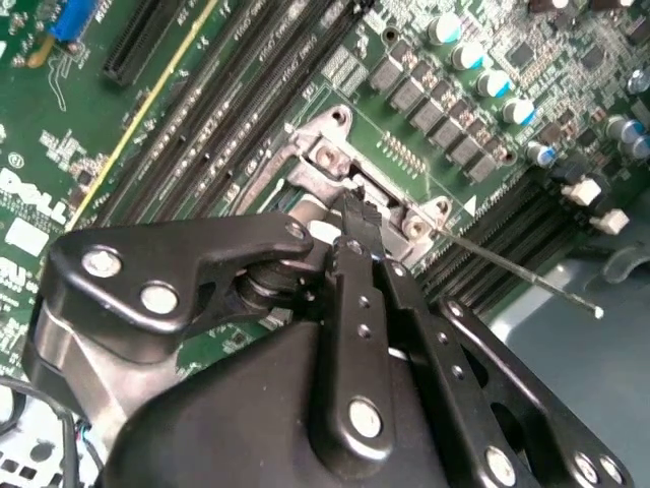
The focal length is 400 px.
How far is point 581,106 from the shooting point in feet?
0.496

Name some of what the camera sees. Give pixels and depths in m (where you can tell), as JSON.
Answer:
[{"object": "green motherboard", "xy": [60, 121], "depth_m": 0.142}, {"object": "thin wire locking lever", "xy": [519, 272]}]

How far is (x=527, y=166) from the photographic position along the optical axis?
0.527 feet

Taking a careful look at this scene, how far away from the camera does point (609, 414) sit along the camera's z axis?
136 millimetres

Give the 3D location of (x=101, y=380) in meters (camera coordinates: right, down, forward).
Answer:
(-0.035, 0.022, 0.062)

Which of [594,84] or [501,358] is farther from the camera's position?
[594,84]

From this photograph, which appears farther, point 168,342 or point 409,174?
point 409,174

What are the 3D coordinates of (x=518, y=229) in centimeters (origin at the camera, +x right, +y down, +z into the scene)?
(8.3, -0.5, 17.0)

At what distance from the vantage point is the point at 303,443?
0.203ft

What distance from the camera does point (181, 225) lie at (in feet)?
0.298

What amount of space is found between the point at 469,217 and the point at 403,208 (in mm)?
30

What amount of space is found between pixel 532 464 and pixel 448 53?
0.126m

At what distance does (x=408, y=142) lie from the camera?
0.153 m

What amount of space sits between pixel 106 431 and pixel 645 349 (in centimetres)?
16.6

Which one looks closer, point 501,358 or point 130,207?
point 501,358

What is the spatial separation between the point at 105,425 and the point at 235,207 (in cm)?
10.6

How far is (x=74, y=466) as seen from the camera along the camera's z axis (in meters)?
0.174

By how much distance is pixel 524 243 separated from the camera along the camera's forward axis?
17.3 cm
